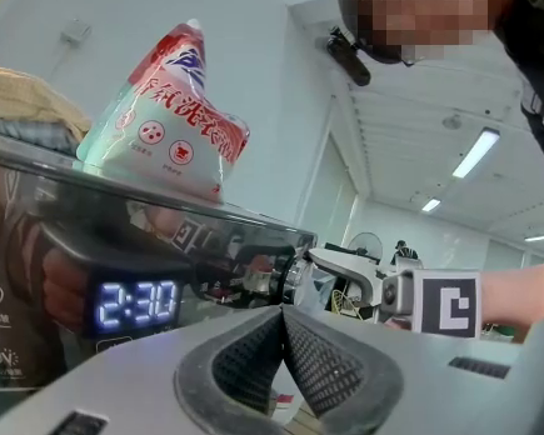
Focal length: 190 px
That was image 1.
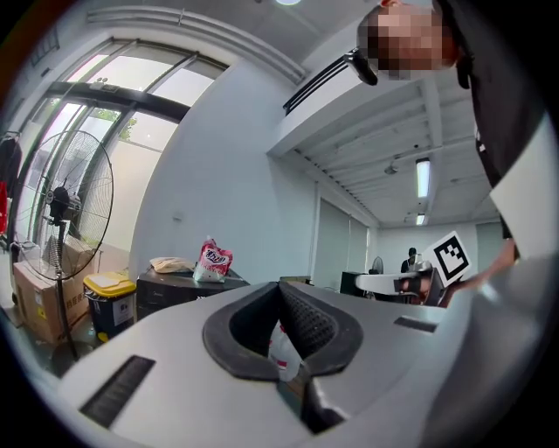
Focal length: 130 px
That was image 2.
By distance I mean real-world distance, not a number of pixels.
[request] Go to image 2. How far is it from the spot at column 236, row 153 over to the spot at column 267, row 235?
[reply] 1.09 metres
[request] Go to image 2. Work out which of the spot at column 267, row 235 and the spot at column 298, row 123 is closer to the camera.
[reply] The spot at column 298, row 123
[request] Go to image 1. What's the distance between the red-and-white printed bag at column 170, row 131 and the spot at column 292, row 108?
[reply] 1.46 metres
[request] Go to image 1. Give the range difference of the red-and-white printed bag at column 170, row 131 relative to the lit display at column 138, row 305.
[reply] 0.08 metres
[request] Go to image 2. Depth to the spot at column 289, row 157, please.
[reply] 1.90 metres
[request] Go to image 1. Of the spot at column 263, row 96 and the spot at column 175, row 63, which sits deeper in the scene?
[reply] The spot at column 263, row 96
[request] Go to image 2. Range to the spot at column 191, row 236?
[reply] 1.14 metres
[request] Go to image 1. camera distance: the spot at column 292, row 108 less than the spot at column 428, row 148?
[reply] Yes
